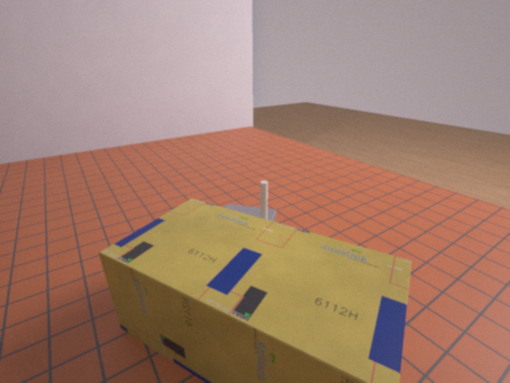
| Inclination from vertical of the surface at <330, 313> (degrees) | 90 |
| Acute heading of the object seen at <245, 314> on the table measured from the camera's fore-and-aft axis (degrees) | 60 |
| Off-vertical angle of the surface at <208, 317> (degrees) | 0 |
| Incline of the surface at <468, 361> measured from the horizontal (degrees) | 0 |
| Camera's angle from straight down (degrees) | 65 |
